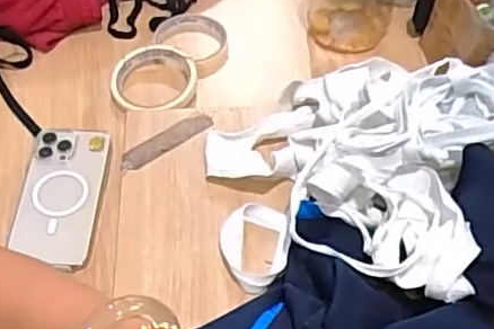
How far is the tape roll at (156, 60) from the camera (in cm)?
72.7
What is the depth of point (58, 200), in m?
0.64
